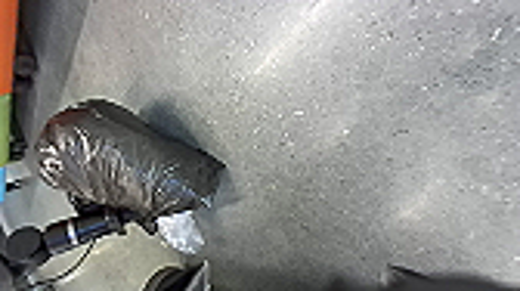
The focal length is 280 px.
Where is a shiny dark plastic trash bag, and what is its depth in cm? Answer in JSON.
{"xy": [122, 168], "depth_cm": 45.4}
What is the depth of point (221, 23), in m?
0.441
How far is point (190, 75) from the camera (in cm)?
51.8
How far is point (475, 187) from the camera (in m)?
0.298
